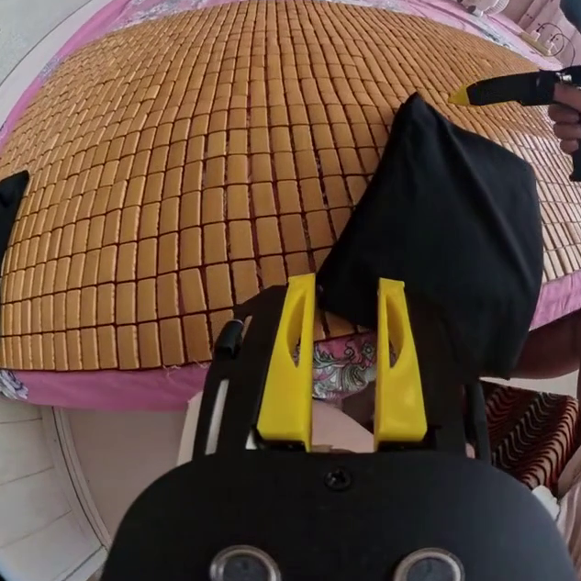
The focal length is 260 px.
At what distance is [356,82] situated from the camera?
0.320 meters

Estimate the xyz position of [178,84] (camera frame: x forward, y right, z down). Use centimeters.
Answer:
(32.3, -20.2, -32.0)

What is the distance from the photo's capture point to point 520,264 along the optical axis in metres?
0.226

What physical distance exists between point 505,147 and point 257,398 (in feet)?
1.721

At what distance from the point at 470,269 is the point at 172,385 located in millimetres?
328

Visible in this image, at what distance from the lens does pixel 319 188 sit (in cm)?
26.3

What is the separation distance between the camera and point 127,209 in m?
0.263

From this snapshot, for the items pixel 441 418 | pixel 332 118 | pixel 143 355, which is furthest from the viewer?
pixel 332 118

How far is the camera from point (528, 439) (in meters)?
0.234

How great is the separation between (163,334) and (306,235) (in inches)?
6.49

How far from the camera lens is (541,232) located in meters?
0.240

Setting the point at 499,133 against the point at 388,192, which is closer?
the point at 388,192

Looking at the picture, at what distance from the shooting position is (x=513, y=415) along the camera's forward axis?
29.2 centimetres

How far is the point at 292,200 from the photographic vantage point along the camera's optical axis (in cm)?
25.9

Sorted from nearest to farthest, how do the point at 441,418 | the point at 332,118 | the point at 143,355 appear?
1. the point at 441,418
2. the point at 143,355
3. the point at 332,118

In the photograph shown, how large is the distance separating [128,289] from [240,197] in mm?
148

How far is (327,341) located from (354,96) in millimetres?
349

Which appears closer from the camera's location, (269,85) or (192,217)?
(192,217)

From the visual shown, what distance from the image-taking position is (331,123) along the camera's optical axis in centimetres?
29.0

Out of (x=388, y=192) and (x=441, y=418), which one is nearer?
(x=441, y=418)

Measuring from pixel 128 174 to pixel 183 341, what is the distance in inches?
8.66

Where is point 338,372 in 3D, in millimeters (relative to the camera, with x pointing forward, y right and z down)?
(243, 44, 80)

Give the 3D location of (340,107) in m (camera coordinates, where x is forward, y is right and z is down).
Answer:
(0.298, 0.057, -0.253)
